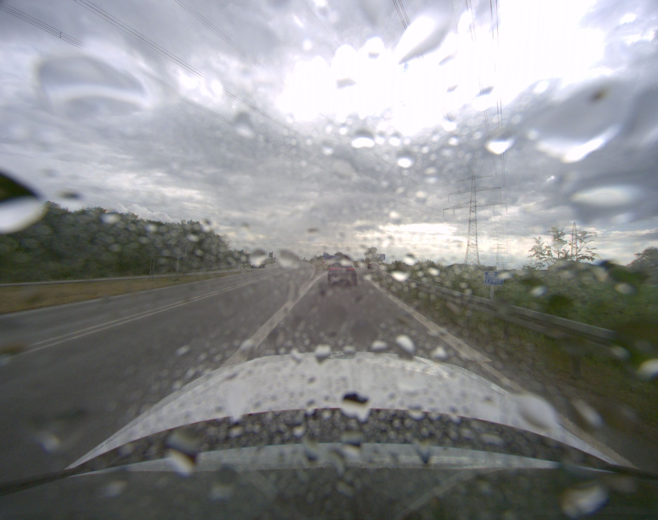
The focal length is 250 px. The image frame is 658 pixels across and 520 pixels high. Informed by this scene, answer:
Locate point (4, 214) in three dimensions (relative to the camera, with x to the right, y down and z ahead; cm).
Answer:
(-9812, -1291, 7345)

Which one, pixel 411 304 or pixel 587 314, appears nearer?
pixel 587 314

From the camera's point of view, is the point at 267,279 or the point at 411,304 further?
the point at 267,279

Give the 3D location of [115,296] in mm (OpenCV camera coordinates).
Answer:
(-9467, 1647, 10693)

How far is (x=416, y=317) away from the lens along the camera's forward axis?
21.2 feet

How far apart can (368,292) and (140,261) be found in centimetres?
4316

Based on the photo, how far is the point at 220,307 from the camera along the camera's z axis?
25.4 ft

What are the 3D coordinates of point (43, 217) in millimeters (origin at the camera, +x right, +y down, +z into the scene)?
(-91168, -12546, 77407)

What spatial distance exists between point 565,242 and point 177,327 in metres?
10.5

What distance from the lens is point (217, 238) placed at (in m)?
62.1

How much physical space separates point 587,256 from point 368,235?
30.0m

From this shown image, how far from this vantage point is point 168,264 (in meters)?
41.3

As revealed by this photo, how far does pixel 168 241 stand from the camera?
44585mm

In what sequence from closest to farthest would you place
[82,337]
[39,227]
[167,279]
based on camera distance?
[82,337] < [167,279] < [39,227]

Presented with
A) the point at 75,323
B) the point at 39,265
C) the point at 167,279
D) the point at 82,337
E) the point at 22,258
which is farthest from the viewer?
the point at 39,265

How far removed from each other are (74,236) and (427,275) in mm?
106091

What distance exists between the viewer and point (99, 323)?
6050mm

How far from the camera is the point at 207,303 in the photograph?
8743 mm

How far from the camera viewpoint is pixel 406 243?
1395 inches

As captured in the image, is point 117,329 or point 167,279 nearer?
point 117,329

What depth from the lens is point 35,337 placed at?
4967 mm

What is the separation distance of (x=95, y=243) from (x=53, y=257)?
35.0ft

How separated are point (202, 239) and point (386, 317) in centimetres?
5196
